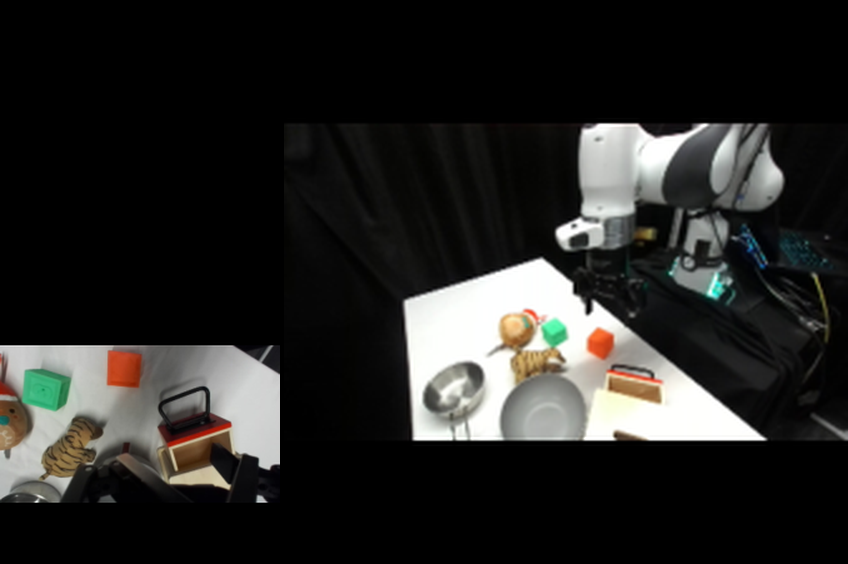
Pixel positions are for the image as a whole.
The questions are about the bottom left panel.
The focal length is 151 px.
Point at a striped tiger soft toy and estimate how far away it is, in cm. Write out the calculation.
Position in the image: (69, 445)
Edge pixels: (49, 476), (96, 424)
Size in pixels = sqrt((96 - 49)^2 + (476 - 424)^2) = 70 px
Real size ≈ 13.2 cm
Depth = focal length * real size / size in pixels = 151 * 13.2 / 70 = 28.5 cm
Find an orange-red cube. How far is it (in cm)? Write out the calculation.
Position in the image: (124, 368)
Edge pixels: (108, 368), (140, 370)
Size in pixels = sqrt((140 - 108)^2 + (370 - 368)^2) = 32 px
Real size ≈ 5.4 cm
Depth = focal length * real size / size in pixels = 151 * 5.4 / 32 = 25.5 cm
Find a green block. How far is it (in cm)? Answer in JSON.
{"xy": [45, 388], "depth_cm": 25.4}
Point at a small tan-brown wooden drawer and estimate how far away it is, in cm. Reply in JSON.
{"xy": [194, 449], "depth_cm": 35.6}
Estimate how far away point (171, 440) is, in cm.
26.4
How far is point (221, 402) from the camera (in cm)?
34.6
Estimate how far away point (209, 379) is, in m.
0.33
